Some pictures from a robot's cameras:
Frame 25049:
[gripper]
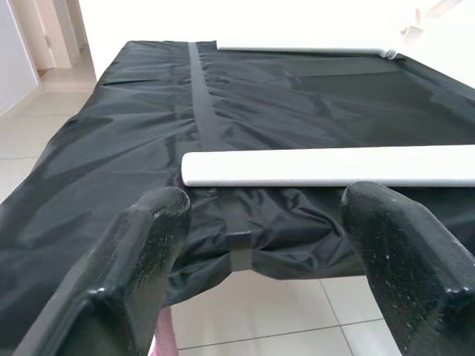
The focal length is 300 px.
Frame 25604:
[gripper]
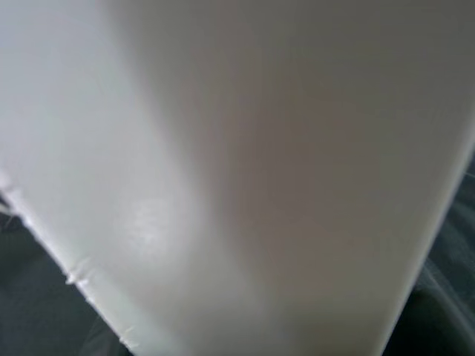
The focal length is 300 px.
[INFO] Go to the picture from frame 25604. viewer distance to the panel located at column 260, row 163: 7.3 cm
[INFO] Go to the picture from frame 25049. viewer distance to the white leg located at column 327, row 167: 20.6 cm
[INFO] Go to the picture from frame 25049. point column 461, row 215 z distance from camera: 18.5 cm
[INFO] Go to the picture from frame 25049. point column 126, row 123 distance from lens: 28.8 cm
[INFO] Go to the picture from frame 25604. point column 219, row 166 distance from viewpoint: 7.1 cm
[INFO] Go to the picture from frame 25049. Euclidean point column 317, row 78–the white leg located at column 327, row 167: 28.1 cm
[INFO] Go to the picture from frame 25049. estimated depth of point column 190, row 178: 20.8 cm
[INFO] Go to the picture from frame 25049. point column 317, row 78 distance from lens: 44.3 cm
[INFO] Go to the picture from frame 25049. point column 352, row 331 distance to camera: 82.9 cm
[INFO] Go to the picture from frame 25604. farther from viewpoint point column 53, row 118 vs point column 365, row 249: point column 365, row 249
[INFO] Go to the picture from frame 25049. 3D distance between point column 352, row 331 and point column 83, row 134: 85.5 cm
